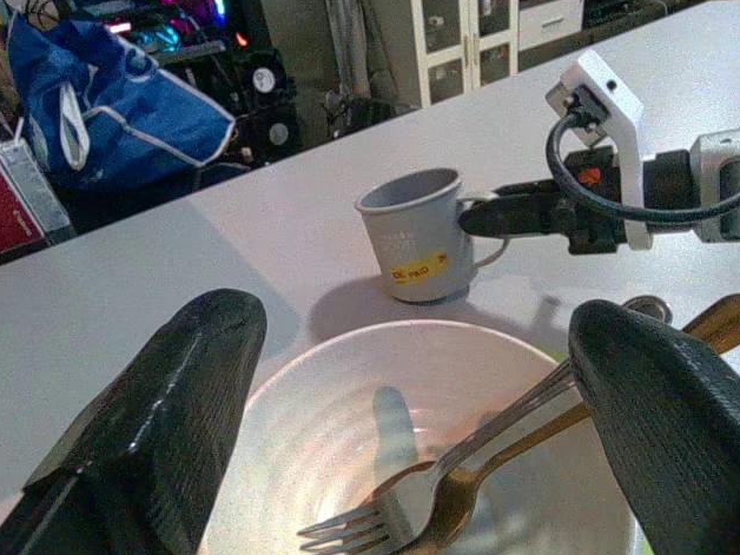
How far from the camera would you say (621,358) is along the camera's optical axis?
0.263ft

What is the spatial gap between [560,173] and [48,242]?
24.90 inches

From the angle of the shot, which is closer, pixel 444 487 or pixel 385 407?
pixel 444 487

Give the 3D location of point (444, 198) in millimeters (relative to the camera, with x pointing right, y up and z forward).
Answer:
(49, 51, 313)

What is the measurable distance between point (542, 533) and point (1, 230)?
2.185 ft

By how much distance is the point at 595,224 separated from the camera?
268 mm

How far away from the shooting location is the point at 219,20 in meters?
1.054

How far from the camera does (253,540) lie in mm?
186

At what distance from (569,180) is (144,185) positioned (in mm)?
650

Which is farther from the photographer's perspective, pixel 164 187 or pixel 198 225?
pixel 164 187

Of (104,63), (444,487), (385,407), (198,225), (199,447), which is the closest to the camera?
(199,447)

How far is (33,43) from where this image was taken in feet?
2.037

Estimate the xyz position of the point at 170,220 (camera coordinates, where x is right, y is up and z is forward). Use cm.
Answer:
(-23.8, 6.7, 57.4)

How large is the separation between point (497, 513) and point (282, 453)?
9.8 centimetres

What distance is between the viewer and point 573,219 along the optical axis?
27.1 cm

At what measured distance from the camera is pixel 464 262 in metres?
0.345

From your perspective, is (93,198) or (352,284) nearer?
(352,284)

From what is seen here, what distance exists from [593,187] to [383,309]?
16.8 centimetres

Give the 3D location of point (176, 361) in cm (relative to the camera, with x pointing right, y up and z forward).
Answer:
(-2.8, -1.2, 7.0)

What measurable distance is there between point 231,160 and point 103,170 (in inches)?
7.41

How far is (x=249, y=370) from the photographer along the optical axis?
0.094 m

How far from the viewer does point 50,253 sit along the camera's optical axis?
55.1 centimetres

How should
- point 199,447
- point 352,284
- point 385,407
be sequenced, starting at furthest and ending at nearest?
point 352,284, point 385,407, point 199,447
